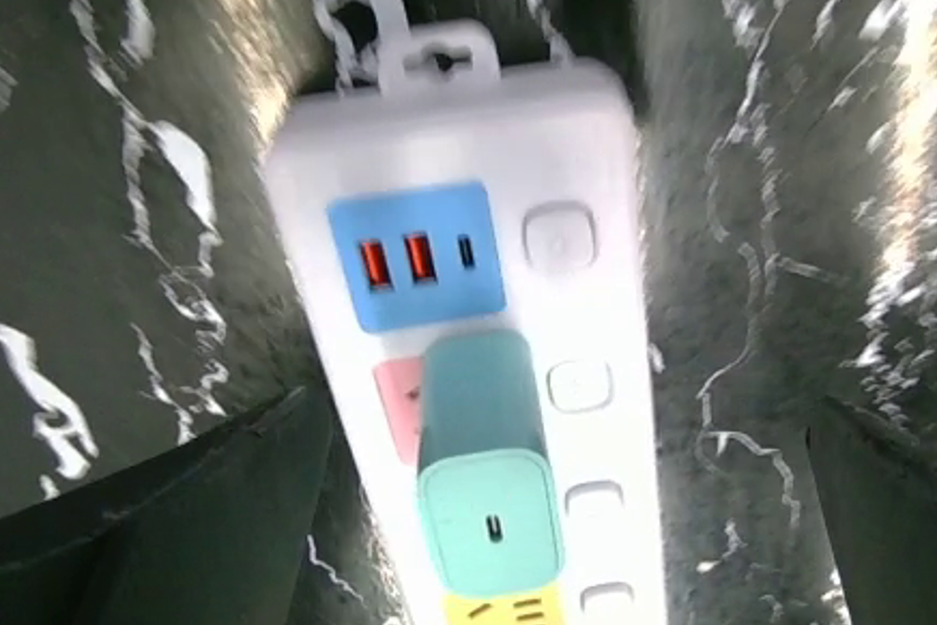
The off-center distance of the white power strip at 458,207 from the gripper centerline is 2.4 cm left.
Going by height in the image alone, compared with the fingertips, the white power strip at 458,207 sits higher.
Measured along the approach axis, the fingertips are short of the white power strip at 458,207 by 5.0 cm.
